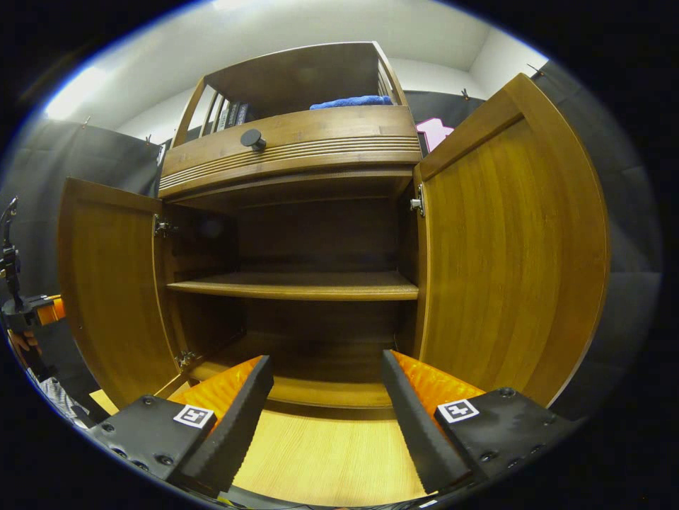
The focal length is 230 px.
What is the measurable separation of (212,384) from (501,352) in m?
0.199

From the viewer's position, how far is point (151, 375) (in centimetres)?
31.2

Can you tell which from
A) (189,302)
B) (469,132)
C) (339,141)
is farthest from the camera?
(189,302)

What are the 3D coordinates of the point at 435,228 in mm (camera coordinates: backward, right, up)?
(-285, 129, 41)

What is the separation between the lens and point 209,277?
1.831 feet

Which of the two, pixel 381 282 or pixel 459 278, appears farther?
pixel 381 282

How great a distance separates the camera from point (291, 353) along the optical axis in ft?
1.955

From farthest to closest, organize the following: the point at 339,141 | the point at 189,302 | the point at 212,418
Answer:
the point at 189,302
the point at 339,141
the point at 212,418

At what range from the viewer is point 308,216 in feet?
2.346

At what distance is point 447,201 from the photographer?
9.42 inches

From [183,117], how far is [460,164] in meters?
0.784

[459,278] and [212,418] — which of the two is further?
[459,278]

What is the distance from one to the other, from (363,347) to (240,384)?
59.7 cm

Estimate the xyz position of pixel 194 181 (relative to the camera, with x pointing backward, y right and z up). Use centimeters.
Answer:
(-38.8, -30.3, 18.1)

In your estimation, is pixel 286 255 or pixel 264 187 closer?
pixel 264 187

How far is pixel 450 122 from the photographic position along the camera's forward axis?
2.522 feet

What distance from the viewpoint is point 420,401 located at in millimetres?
80

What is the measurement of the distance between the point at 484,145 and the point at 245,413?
0.846 feet

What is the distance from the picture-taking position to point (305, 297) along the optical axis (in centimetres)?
37.3

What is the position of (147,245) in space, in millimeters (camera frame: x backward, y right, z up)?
(-379, -434, 29)

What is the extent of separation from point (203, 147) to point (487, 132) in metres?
0.529

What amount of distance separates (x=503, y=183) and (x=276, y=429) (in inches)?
23.75

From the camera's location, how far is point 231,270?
705 mm
